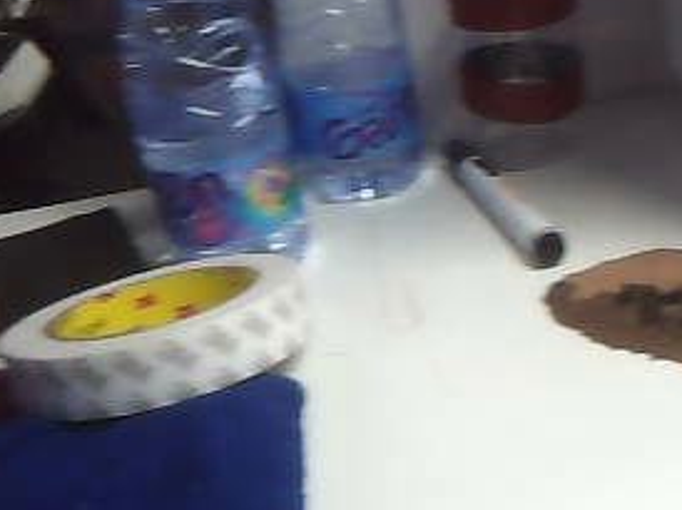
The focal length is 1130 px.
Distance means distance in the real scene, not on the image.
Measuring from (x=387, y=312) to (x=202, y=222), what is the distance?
98mm

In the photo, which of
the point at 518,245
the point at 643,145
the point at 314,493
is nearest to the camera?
the point at 314,493

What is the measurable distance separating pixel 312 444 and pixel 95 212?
0.834 feet

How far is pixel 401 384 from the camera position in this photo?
43.3cm

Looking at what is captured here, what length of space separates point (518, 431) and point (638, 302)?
0.091m

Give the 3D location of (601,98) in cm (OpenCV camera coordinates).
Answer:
(15.1, -9.1, 65.3)

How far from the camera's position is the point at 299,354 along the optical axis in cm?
46.9

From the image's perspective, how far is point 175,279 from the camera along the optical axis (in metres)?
0.491

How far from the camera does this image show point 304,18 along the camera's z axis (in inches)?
22.63

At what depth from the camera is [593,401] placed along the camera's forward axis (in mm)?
393

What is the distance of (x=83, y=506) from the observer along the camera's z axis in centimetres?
37.2

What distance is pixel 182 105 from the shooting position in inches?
19.98

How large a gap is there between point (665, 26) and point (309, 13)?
0.689 feet

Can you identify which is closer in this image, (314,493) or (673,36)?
(314,493)

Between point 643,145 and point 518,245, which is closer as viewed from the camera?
point 518,245

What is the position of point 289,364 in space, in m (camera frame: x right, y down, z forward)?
(-0.021, 0.045, 0.465)

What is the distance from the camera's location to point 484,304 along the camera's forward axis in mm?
471

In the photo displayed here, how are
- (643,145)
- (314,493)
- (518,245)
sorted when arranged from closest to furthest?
1. (314,493)
2. (518,245)
3. (643,145)

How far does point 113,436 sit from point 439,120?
1.031ft

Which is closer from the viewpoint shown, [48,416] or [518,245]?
[48,416]

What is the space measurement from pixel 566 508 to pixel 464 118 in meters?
0.323

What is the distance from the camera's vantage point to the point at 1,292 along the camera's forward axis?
1.831 ft

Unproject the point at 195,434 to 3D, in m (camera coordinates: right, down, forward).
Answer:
(-0.050, 0.062, 0.392)
